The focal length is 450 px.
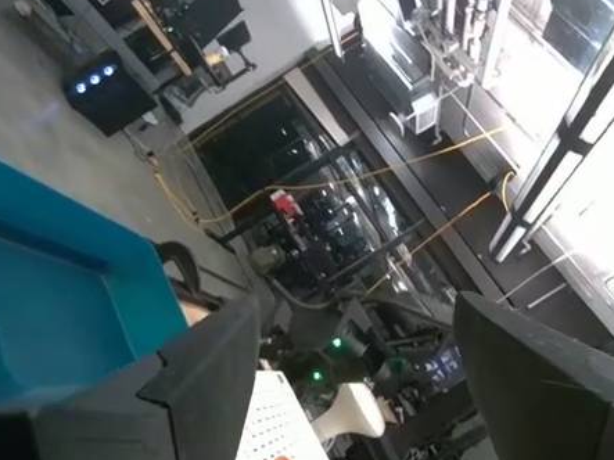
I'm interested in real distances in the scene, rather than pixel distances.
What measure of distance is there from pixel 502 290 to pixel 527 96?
1740 millimetres

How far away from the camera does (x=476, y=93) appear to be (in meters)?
4.00

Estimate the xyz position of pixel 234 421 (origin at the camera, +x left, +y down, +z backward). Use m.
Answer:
(0.013, 0.036, -0.084)

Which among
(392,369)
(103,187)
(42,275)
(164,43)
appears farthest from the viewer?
(164,43)

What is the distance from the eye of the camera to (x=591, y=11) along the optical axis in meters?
2.30

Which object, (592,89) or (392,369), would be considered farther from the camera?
(592,89)

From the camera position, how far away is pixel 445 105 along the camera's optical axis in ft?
14.66

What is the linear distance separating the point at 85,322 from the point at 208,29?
3.75 meters

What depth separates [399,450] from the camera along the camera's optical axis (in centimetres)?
68.1

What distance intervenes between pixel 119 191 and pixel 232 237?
65.09 inches

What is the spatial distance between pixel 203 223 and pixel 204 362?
4.77 m

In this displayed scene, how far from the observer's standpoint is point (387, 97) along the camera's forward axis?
15.801 feet

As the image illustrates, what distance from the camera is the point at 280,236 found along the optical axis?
187.81 inches

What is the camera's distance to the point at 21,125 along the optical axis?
2.56 meters

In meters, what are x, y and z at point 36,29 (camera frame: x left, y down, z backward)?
(2.167, -1.607, -3.642)

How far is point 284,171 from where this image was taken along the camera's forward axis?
16.024 feet

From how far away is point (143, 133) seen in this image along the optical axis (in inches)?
185.45

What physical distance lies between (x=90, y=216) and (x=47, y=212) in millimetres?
42

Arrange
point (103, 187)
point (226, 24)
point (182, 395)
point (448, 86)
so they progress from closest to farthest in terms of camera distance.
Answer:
point (182, 395), point (103, 187), point (226, 24), point (448, 86)

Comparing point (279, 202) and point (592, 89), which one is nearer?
point (592, 89)

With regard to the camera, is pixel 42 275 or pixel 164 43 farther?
pixel 164 43

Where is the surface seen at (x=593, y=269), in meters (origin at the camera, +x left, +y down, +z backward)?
(-2.477, 0.341, -3.765)

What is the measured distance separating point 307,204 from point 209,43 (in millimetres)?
1775
